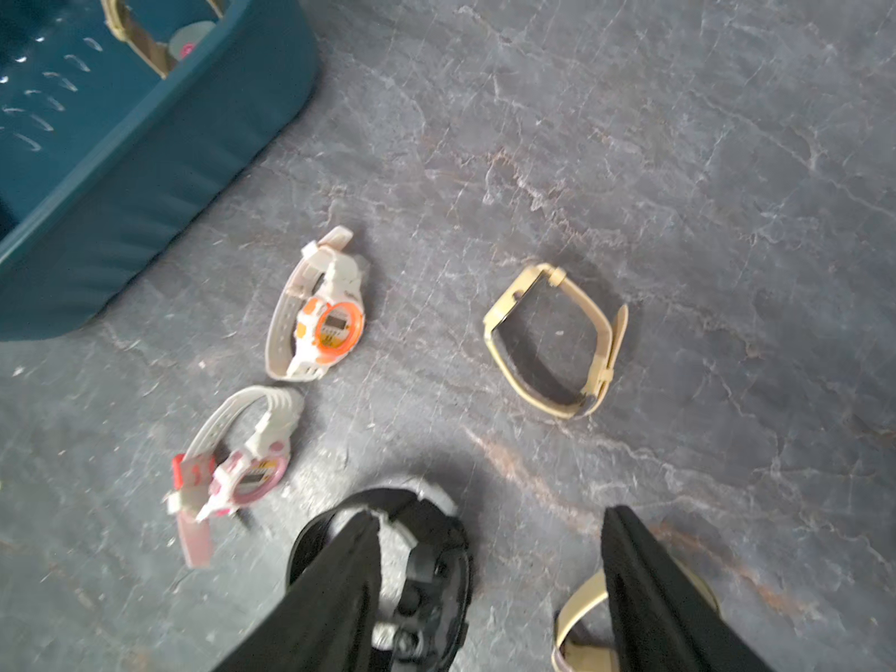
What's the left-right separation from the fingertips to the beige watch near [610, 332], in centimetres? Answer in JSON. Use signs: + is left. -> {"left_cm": -5.4}
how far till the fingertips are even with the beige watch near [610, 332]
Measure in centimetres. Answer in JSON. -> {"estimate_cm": 9.1}
